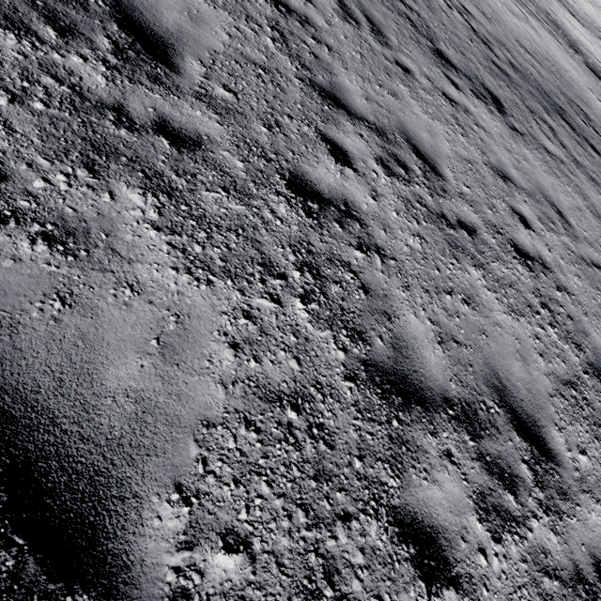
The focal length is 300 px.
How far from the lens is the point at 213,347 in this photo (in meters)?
2.09

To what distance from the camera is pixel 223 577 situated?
1.61 metres

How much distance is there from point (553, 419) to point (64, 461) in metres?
4.67

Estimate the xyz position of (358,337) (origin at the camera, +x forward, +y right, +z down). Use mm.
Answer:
(2736, 526, 338)

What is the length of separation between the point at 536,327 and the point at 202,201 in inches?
184

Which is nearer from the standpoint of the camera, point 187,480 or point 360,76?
point 187,480

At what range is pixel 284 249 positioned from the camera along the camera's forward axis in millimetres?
2773

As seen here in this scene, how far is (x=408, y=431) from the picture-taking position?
255cm

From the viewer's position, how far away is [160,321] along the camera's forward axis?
201cm

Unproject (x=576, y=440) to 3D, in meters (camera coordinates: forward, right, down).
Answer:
(3.55, 3.26, 1.66)

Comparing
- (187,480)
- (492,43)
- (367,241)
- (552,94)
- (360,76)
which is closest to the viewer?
(187,480)

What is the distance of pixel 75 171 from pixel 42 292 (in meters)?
0.98

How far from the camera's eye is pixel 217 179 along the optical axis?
2.76 metres

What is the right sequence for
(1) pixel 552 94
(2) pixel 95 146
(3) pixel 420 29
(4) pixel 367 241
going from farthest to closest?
1. (1) pixel 552 94
2. (3) pixel 420 29
3. (4) pixel 367 241
4. (2) pixel 95 146

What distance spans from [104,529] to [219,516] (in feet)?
1.84

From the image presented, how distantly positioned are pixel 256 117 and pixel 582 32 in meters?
52.1

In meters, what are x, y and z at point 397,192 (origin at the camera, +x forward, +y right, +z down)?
(4.13, 1.34, -1.49)

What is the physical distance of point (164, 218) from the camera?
2346 millimetres

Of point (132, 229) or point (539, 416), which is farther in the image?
point (539, 416)

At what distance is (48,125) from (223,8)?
3325mm

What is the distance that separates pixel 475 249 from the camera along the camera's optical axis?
4.42 meters

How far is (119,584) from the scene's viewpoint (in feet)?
4.66

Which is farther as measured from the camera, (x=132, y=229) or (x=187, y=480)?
(x=132, y=229)
